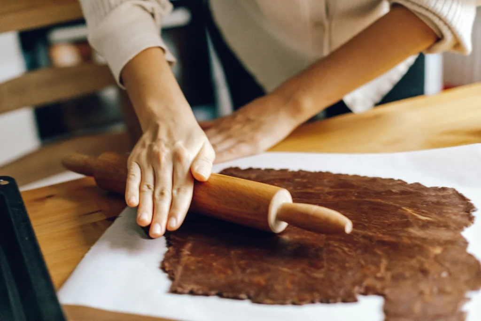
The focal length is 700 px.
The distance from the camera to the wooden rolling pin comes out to 85.9 centimeters.
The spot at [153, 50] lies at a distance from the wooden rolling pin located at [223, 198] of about 34.6 centimeters.
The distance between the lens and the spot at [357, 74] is 110.3 centimeters.
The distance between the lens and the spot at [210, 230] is 86.9 centimeters.
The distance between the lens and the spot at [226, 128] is 111.9 centimeters.
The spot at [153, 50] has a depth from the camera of 110.0 centimeters.
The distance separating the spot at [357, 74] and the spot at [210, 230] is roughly 39.3 centimeters.
